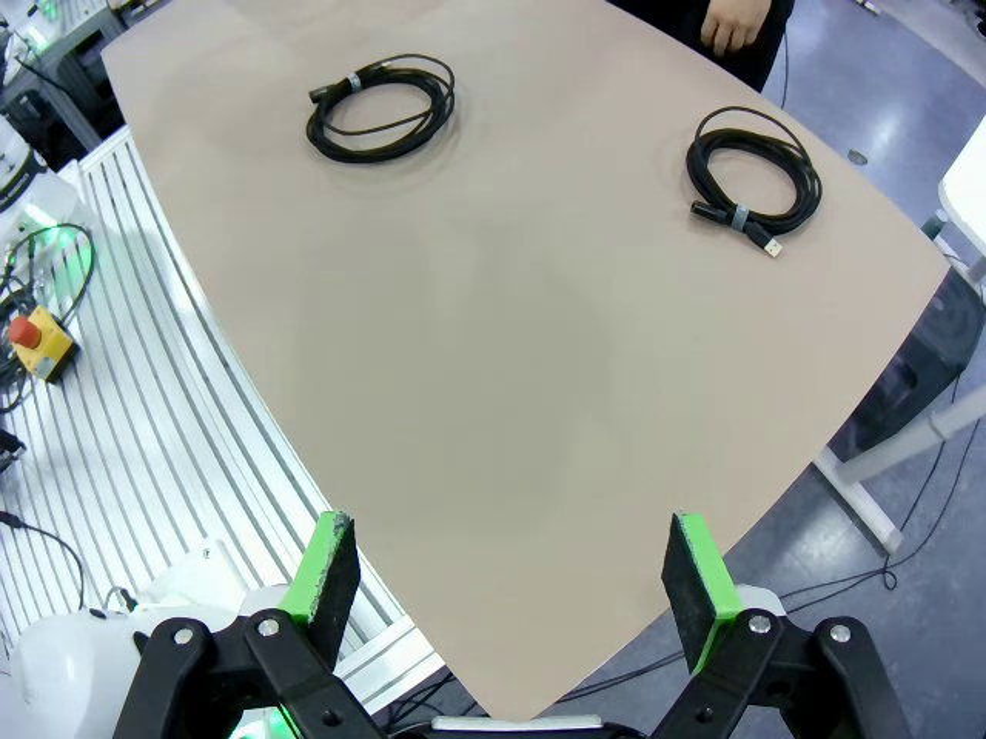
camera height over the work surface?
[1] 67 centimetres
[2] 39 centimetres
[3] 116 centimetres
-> [2]
